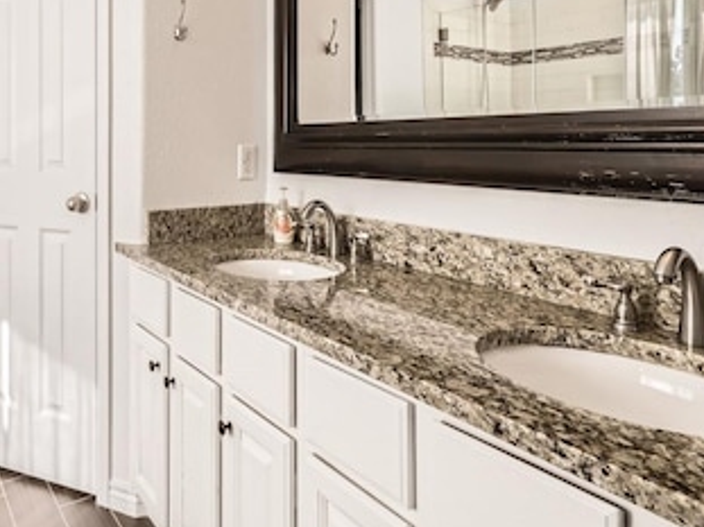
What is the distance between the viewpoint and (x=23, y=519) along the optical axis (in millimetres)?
2008

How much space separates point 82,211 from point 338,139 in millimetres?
874

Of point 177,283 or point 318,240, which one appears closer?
point 177,283

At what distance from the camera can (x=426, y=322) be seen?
127 centimetres

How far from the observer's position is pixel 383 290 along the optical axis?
1.53m

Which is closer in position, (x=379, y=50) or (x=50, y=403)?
(x=379, y=50)

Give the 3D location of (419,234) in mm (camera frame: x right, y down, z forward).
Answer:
(163, -89, 1766)

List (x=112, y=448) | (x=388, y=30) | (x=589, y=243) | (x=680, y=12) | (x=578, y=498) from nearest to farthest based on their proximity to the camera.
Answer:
(x=578, y=498), (x=680, y=12), (x=589, y=243), (x=388, y=30), (x=112, y=448)

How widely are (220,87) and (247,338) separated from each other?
1054 millimetres

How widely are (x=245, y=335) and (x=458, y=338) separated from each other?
476 mm

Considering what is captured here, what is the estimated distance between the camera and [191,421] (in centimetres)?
168

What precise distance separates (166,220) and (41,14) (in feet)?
2.77

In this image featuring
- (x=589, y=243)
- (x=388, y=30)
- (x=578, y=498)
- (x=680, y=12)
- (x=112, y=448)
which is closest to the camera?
(x=578, y=498)

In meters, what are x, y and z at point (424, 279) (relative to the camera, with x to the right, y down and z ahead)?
(0.16, 0.03, 1.69)

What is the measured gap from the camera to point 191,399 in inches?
65.5

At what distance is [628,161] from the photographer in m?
1.29

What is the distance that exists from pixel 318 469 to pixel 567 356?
1.60 ft

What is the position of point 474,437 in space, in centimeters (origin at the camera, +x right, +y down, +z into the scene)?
(15, 22, 95)

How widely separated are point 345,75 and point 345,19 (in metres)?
0.17

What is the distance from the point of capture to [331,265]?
1882 millimetres

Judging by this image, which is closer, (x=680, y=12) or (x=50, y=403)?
(x=680, y=12)

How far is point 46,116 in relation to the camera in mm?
1982

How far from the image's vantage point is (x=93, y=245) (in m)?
2.01
